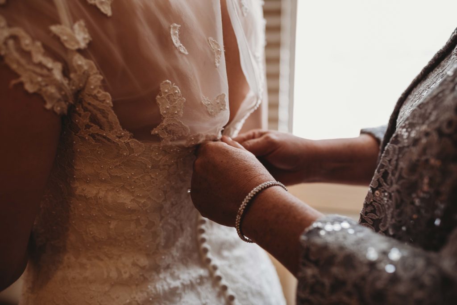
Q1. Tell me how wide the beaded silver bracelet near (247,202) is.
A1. 0.005 m.

